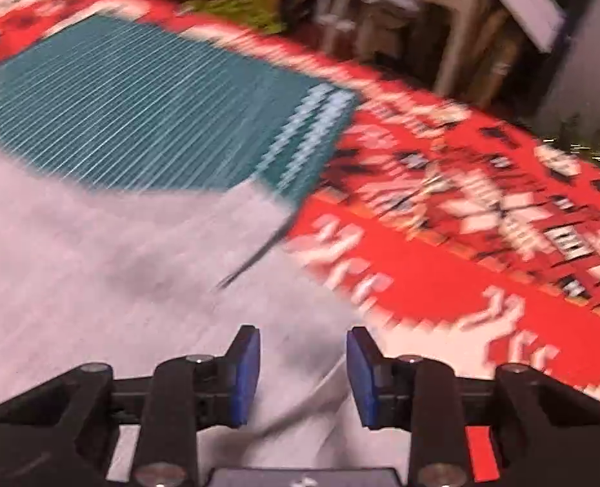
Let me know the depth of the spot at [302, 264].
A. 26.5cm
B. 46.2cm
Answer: A
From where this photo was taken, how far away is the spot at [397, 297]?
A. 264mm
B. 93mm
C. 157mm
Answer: A
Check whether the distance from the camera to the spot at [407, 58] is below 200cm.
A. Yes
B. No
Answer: A
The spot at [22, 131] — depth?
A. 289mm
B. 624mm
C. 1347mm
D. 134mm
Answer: A
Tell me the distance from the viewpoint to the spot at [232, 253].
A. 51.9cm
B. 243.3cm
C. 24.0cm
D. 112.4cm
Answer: C
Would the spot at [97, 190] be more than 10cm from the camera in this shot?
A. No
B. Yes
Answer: B
